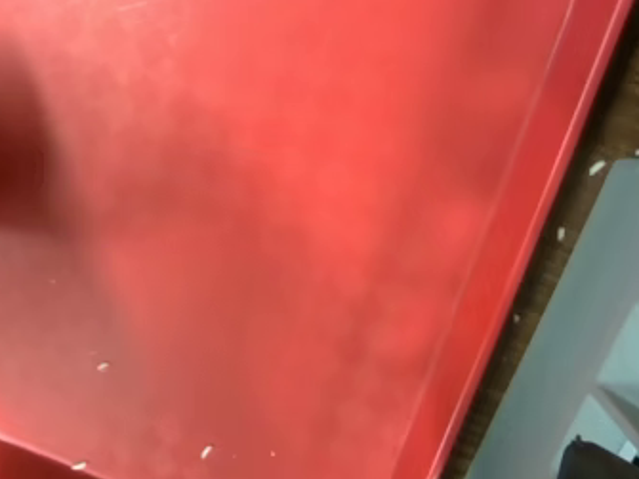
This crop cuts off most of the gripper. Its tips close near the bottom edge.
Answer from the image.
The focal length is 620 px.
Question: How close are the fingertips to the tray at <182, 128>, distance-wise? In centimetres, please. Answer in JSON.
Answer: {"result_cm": 16.6}

